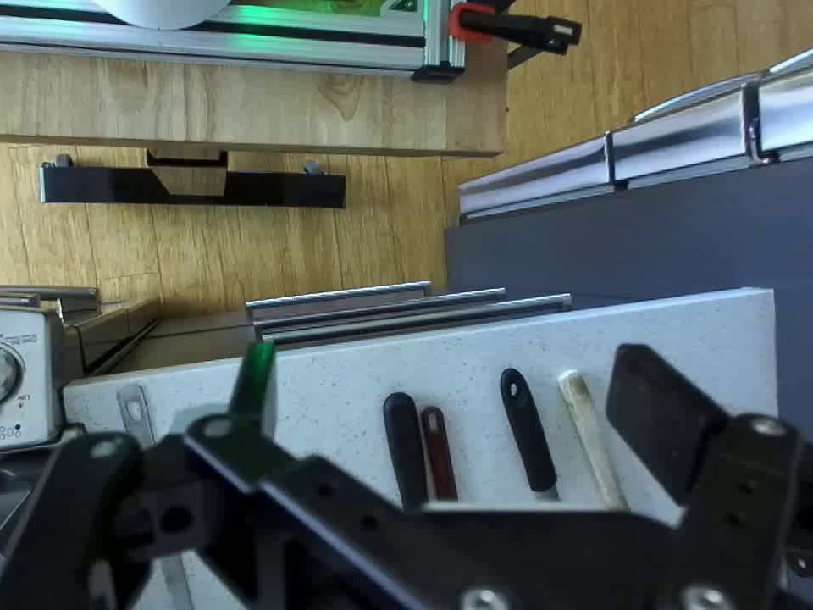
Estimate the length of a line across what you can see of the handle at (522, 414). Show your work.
True span ≈ 11.8 cm
Opposite edges: (507, 368), (547, 490)
Span in the image = √((547 - 507)² + (490 - 368)²) = 128 px
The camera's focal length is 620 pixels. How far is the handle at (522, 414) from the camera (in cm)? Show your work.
Depth = focal length · true span / span in the image = 620 · 11.8 / 128 = 57.2 cm
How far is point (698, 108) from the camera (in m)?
0.759
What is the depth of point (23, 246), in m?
1.302
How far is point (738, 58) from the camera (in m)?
1.487
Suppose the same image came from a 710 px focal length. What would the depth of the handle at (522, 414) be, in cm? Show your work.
Depth = focal length · true span / span in the image = 710 · 11.8 / 128 = 65.5 cm
